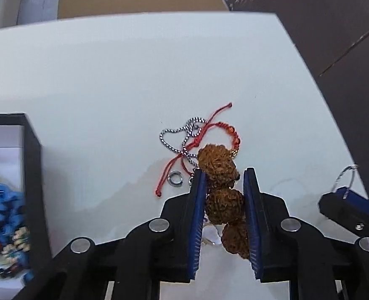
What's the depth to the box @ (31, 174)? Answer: 14.7cm
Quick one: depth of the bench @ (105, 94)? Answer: 22.2cm
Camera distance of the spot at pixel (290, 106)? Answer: 28.0cm
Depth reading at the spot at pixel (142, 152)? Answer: 21.7cm
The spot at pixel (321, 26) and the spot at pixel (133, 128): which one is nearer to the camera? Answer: the spot at pixel (133, 128)
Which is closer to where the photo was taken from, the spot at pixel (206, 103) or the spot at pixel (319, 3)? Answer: the spot at pixel (206, 103)
